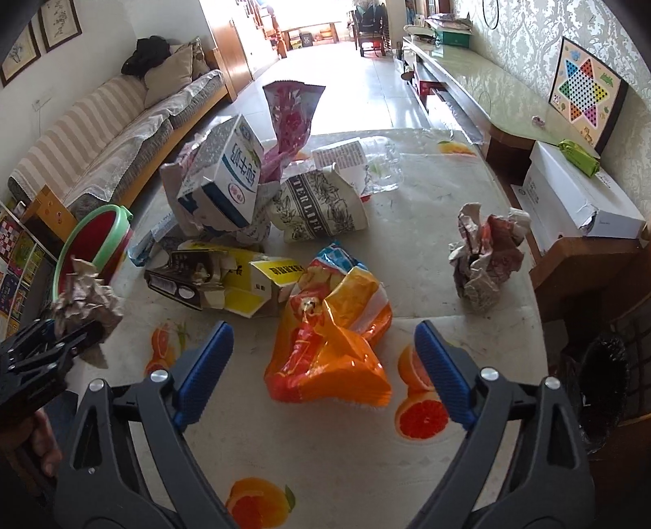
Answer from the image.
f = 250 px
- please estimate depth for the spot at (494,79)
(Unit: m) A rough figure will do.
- 0.65 meters, roughly.
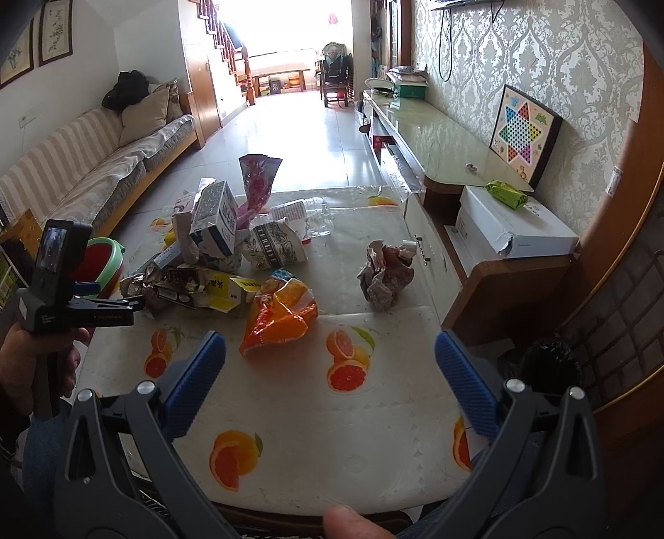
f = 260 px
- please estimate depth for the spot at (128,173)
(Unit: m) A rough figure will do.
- 1.08 meters, roughly.
